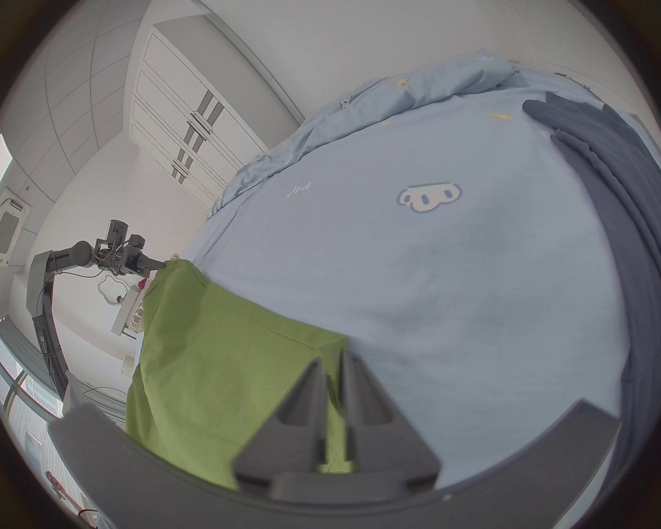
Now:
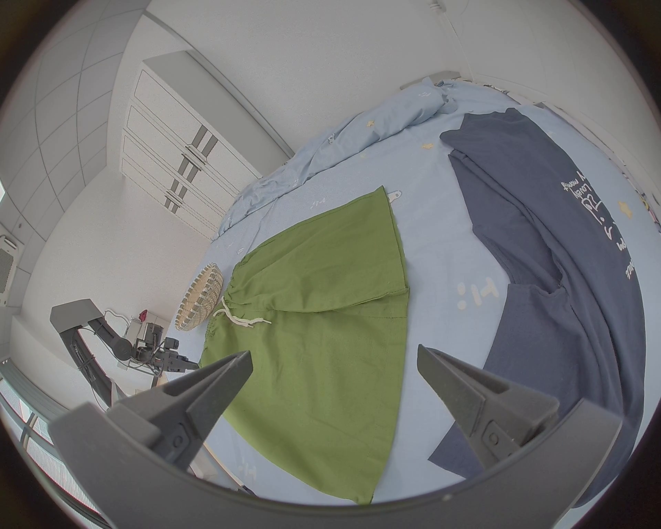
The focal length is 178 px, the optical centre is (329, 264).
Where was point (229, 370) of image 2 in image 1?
on the gripper
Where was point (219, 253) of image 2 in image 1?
[202, 237]
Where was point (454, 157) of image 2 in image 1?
[567, 145]
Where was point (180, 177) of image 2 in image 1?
[186, 146]
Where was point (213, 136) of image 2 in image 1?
[219, 103]
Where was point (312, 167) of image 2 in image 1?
[312, 139]
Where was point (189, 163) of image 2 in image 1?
[194, 132]
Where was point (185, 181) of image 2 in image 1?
[190, 151]
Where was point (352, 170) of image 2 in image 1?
[364, 143]
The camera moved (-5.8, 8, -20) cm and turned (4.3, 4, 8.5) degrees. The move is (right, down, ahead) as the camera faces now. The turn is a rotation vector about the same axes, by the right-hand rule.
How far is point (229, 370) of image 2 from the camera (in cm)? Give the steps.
Same point in image 1: it moves with the camera, so can't triangulate
Estimated depth ≈ 6.4 cm
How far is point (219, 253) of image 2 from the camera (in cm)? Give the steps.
Same point in image 1: (202, 237)
Lens distortion: too large to triangulate
Estimated depth ≈ 90.1 cm
